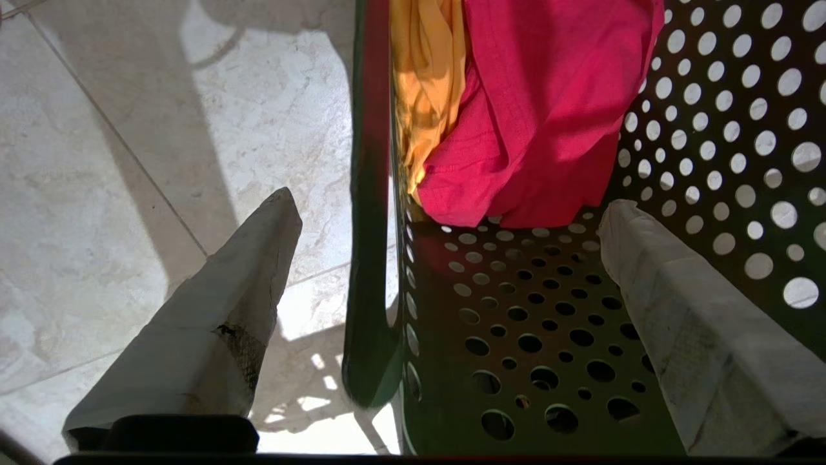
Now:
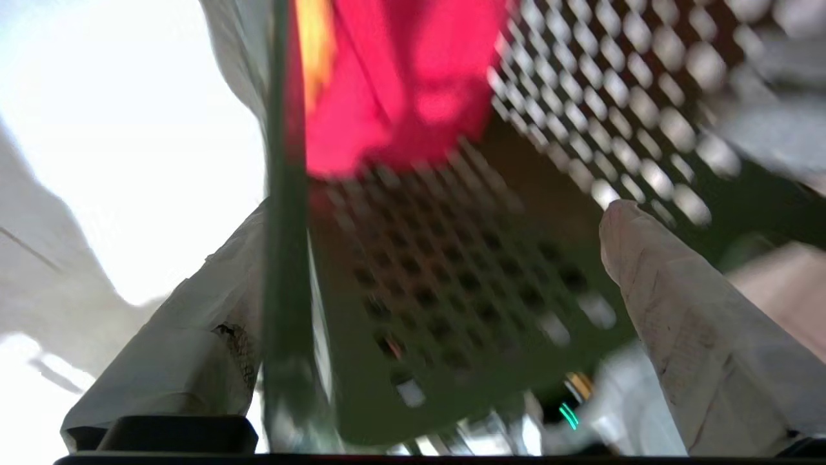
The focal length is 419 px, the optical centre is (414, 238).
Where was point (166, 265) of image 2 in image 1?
[317, 306]
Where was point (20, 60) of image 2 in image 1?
[244, 130]
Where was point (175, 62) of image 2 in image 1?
[345, 128]
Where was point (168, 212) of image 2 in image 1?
[324, 257]
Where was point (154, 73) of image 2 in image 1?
[329, 137]
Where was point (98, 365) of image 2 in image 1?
hidden
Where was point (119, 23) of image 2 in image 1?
[310, 99]
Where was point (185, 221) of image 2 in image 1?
[337, 267]
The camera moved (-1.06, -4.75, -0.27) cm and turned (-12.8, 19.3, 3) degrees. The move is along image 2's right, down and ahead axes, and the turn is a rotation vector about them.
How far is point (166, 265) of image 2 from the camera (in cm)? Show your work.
In image 1: (317, 306)
Lens distortion: small
With the camera's turn undone = (317, 306) rotated by (12.8, -19.3, -3) degrees = (153, 224)
Disparity in y = 224 - 265 = -41 px
Pixels from centre = 224 - 238 = -14 px
Depth = (focal length · move down - pixels from centre · move ahead) / disparity = (419 · (-4.75) - (-14) · (-0.27)) / (-41) = (-1990.25 - 3.78) / (-41) = -1994.03 / (-41) = 48.6 cm
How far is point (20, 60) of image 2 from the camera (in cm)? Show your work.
In image 1: (244, 130)
Lens distortion: small
With the camera's turn undone = (244, 130) rotated by (12.8, -19.3, -3) degrees = (1, -5)
Disparity in y = -5 - 60 = -65 px
Pixels from centre = -5 - 238 = -243 px
Depth = (focal length · move down - pixels from centre · move ahead) / disparity = (419 · (-4.75) - (-243) · (-0.27)) / (-65) = (-1990.25 - 65.61) / (-65) = -2055.86 / (-65) = 31.6 cm
